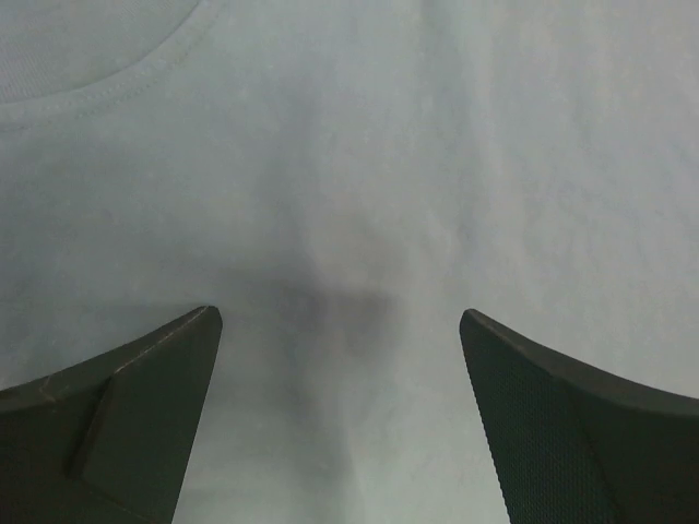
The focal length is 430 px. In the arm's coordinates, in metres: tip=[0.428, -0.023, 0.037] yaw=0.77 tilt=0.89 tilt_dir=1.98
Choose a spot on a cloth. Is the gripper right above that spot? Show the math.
Cloth: pixel (345, 174)
Where the gripper would land: (317, 309)
Error right in the picture ≈ 0.011 m
Error up in the picture ≈ 0.052 m
Picture right, in the arm's axes = (cos(yaw), sin(yaw)) = (cos(0.77), sin(0.77)) = (0.718, 0.696)
Picture up, in the arm's axes = (-sin(yaw), cos(yaw)) = (-0.696, 0.718)
Move = error right × picture right + error up × picture up = 0.011 × (0.718, 0.696) + 0.052 × (-0.696, 0.718) = (-0.028, 0.045) m
New position = tip + move = (0.428, -0.023) + (-0.028, 0.045) = (0.400, 0.022) m
Length of the move = √((-0.028)² + 0.045²) = 0.053 m
Lined up (within 0.02 m)? 0.053 ≥ 0.02, so no
